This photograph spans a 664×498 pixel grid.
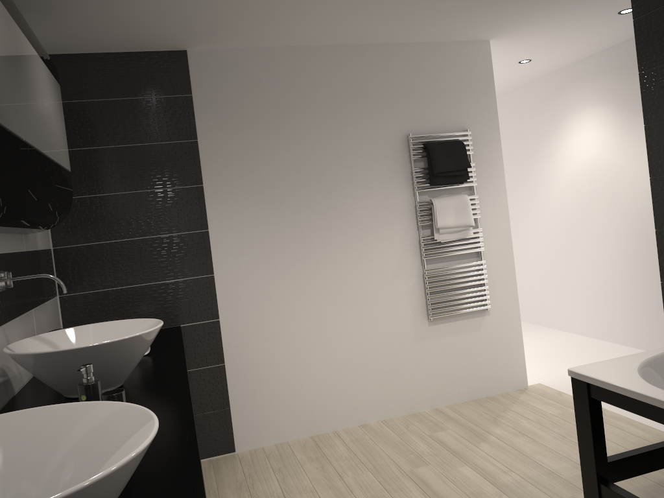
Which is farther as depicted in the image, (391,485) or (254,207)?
(254,207)

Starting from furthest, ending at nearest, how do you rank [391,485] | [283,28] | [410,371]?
[410,371]
[283,28]
[391,485]

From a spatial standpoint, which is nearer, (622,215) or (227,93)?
(227,93)

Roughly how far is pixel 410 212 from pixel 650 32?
1.73 metres

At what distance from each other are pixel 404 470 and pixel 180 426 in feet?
5.95

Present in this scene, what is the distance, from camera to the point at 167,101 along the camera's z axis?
3506mm

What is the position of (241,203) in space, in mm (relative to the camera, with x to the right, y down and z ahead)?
(-571, -165, 3626)

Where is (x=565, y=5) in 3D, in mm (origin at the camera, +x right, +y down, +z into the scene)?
(1448, -1391, 3559)

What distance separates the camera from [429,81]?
157 inches

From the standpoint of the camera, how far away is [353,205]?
3.83 metres

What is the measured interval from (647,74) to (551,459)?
2.07 metres

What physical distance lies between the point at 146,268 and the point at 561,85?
409 cm

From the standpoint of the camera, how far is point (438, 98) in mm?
4011

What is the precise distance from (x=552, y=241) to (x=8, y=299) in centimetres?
491

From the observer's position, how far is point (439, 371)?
13.1 feet

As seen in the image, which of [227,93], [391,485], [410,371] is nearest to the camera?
[391,485]

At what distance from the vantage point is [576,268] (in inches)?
215

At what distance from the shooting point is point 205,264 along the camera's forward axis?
3555 mm

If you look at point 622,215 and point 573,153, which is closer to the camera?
point 622,215

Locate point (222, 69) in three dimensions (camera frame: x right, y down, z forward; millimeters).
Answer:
(-685, -1006, 3603)

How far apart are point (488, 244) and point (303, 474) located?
201 cm

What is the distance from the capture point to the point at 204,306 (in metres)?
3.55

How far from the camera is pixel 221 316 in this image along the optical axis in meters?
3.58
